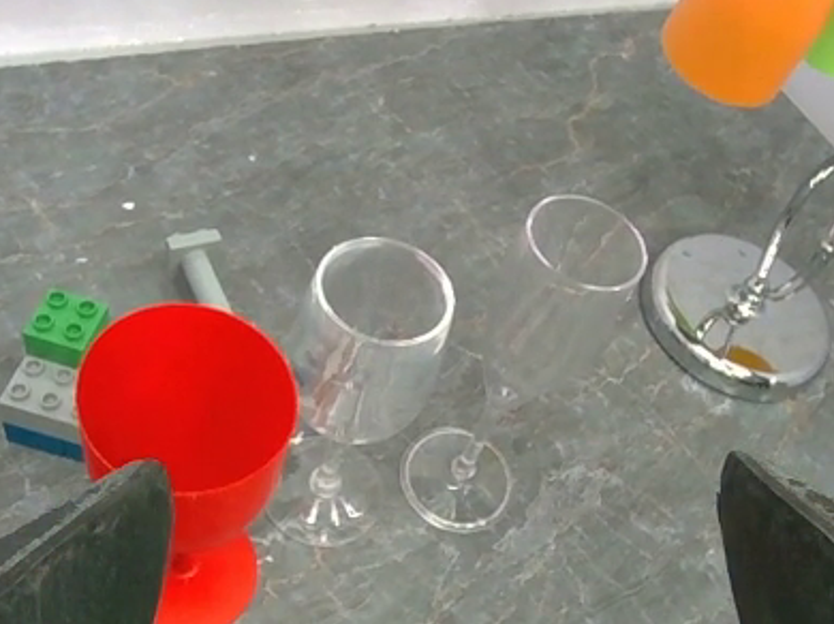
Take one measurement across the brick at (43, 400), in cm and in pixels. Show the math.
Physical size ≈ 3.5 cm
Edges: (35, 429), (55, 364)
Size in the image = sqrt((55 - 35)^2 + (429 - 364)^2) = 68 px
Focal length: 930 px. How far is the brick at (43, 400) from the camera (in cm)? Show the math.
Distance from the camera = focal length * physical size / size in the image = 930 * 3.5 / 68 = 47.9 cm
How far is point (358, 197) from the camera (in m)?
0.663
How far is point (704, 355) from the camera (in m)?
0.641
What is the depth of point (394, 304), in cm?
41.6
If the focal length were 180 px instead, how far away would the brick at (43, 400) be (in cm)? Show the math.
Distance from the camera = focal length * physical size / size in the image = 180 * 3.5 / 68 = 9.3 cm
